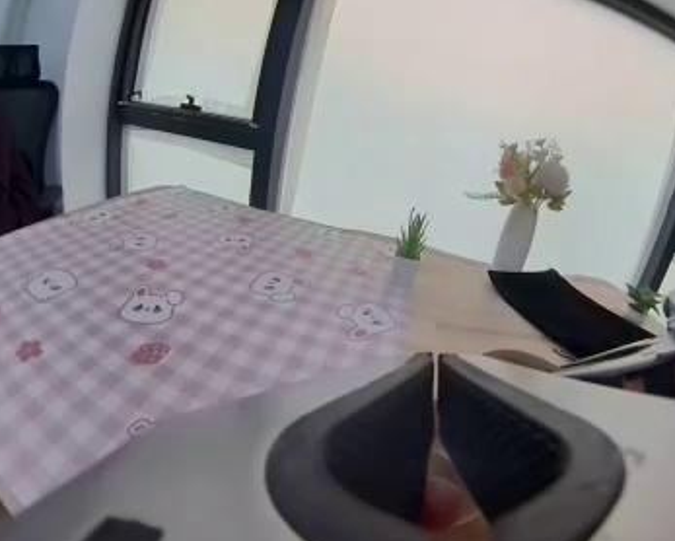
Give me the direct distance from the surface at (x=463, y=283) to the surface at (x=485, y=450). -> 0.552 m.
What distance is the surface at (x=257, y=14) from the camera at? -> 0.940 m.
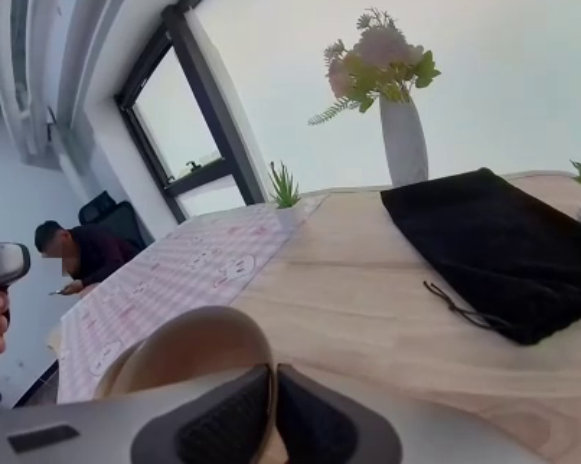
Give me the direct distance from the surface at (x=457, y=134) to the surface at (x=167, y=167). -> 1.844 m.
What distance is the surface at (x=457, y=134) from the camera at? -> 0.649 m.
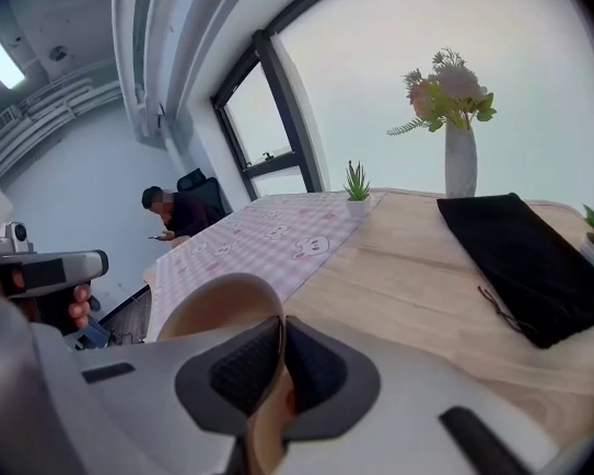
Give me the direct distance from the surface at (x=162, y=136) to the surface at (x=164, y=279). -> 2.337 m.
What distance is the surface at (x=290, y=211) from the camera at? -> 0.616 m.
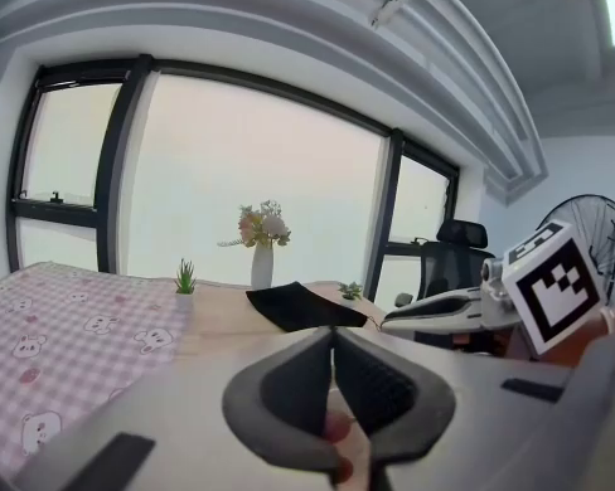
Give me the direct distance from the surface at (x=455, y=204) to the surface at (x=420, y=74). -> 1.308 m.
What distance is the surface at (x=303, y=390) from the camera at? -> 0.080 m.
